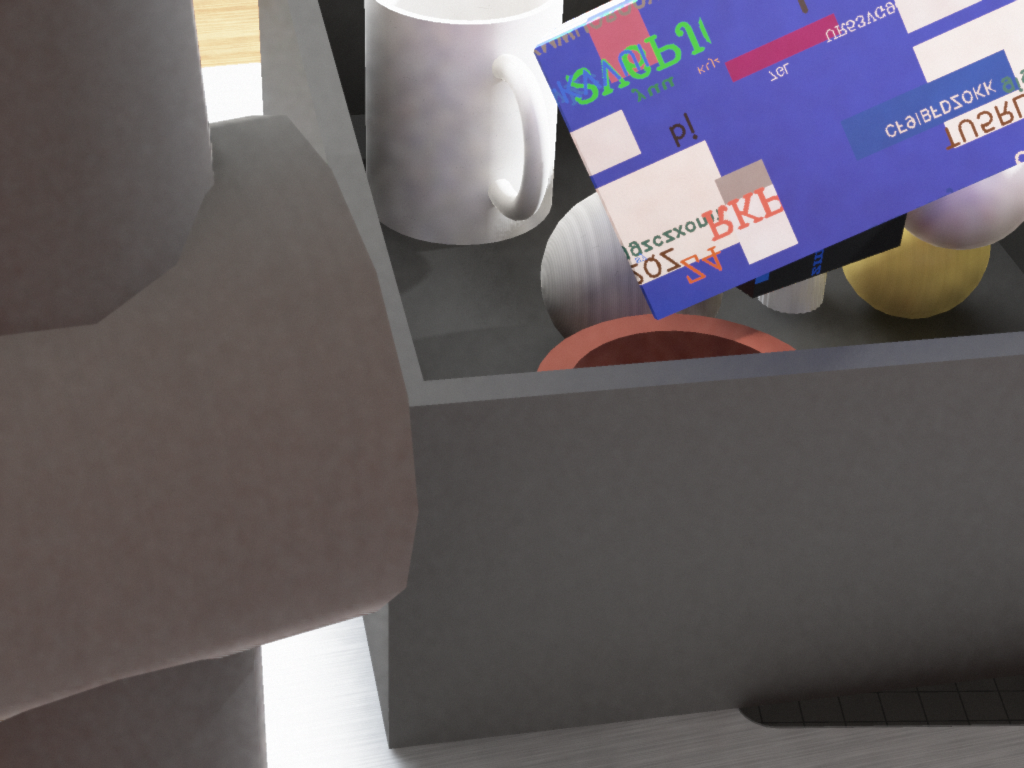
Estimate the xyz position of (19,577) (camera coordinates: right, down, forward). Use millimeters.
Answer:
(-81, 32, 314)

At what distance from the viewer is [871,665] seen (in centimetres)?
56.9

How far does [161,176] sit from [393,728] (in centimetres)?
26.3

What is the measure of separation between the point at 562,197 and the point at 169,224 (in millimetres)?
497

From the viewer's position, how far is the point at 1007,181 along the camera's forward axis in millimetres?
656

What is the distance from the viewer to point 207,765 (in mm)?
377

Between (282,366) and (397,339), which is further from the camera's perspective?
(397,339)

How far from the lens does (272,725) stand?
556mm

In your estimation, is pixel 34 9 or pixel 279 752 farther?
pixel 279 752

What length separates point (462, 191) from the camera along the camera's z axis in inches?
30.00

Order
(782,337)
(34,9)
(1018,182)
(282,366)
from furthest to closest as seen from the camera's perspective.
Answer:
(782,337) → (1018,182) → (282,366) → (34,9)

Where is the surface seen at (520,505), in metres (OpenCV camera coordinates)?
(0.002, 0.032, 0.507)

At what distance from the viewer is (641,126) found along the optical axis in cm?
54.3

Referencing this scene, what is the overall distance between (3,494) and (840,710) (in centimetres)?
32.6

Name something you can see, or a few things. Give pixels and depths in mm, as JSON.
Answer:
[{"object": "mug", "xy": [459, 117], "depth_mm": 743}]

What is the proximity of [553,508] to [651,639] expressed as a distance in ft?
0.197

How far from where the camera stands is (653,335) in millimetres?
642

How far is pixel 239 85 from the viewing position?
0.895 m
